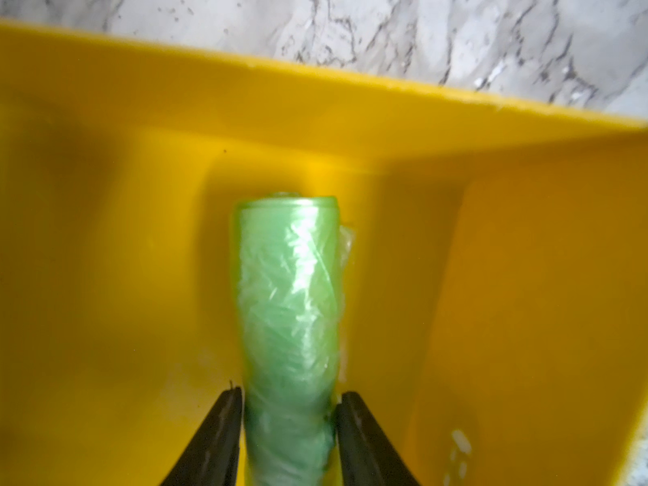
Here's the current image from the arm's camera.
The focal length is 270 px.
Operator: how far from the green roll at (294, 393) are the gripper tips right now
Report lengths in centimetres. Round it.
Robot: The Euclidean distance from the gripper fingertips to the green roll at (294, 393) is 2 centimetres.
